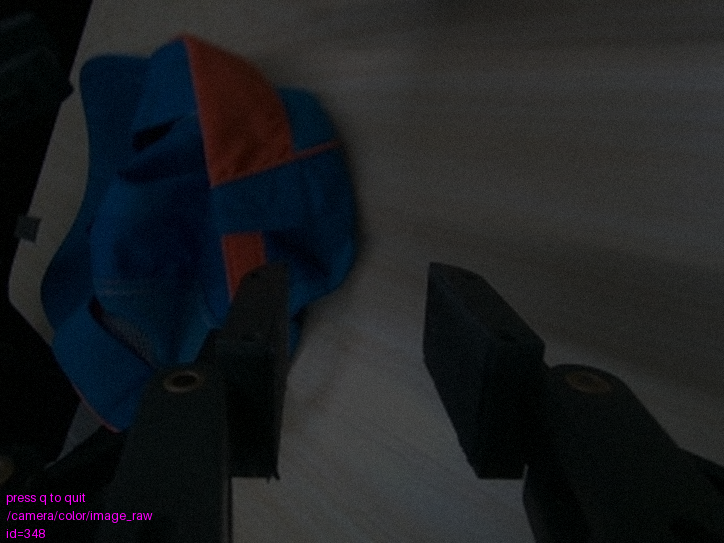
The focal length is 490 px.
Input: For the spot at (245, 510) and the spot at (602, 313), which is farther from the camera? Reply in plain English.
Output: It's the spot at (245, 510).
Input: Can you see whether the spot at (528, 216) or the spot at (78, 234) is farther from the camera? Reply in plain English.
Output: The spot at (78, 234) is further.
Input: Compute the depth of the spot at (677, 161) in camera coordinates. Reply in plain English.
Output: Close to 13.8 cm.
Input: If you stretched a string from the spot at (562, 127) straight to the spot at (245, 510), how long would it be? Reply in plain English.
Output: 18.9 cm or so.
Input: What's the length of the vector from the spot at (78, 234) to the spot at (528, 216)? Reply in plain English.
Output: I'd say 27.1 cm.
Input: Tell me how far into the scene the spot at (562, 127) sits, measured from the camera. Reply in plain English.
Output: The camera is 15.7 cm from the spot at (562, 127).
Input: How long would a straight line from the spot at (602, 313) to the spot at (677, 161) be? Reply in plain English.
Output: 4.4 cm or so.
